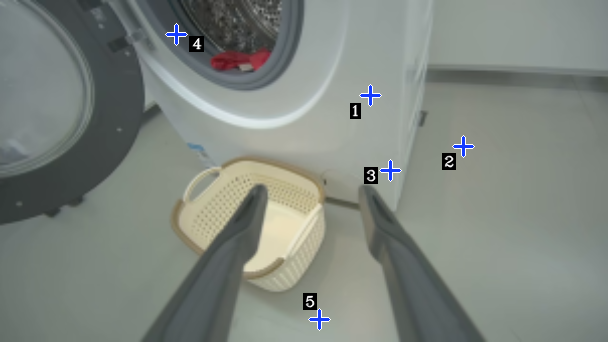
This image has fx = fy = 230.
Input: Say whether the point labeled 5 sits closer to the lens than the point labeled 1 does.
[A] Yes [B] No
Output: [B] No
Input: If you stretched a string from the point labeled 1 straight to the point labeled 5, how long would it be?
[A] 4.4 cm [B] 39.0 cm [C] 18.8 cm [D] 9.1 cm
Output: [B] 39.0 cm
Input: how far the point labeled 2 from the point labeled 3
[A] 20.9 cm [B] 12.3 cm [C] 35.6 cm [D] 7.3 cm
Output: [C] 35.6 cm
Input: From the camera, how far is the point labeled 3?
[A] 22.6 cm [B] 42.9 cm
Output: [B] 42.9 cm
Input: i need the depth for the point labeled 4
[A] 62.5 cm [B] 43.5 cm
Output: [B] 43.5 cm
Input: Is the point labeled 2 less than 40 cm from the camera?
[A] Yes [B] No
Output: [B] No
